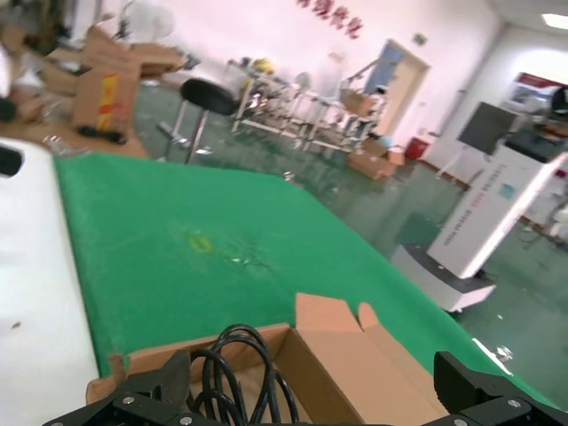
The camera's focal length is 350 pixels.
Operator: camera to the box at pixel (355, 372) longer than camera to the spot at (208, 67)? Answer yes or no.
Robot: no
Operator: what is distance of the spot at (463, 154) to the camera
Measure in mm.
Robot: about 6492mm
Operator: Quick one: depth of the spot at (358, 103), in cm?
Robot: about 485.7cm
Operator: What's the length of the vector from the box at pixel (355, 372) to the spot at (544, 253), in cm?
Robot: about 560.5cm
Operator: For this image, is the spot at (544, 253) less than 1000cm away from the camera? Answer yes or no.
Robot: yes
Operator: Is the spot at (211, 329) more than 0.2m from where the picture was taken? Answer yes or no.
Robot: yes
